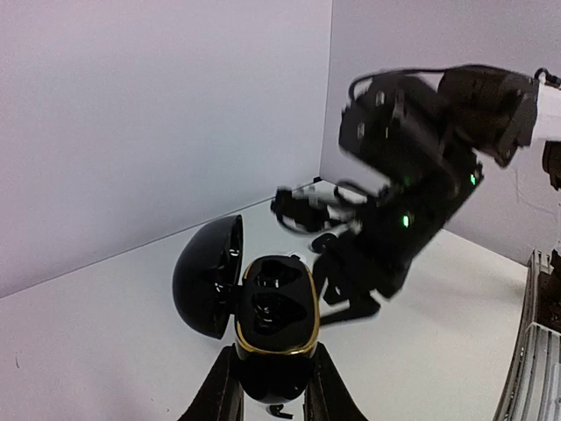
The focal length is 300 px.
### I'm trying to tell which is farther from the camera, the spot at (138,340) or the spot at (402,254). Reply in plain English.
Checking the spot at (138,340) against the spot at (402,254), the farther from the camera turns out to be the spot at (138,340).

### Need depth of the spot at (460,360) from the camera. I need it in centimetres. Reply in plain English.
The camera sees the spot at (460,360) at a depth of 35.6 centimeters.

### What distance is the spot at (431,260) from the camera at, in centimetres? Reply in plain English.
The camera depth at the spot at (431,260) is 59.6 centimeters.

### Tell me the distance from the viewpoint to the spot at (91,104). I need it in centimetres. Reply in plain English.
From the look of it, the spot at (91,104) is 45.7 centimeters from the camera.

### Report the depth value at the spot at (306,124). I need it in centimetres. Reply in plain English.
The picture puts the spot at (306,124) at a depth of 90.6 centimeters.

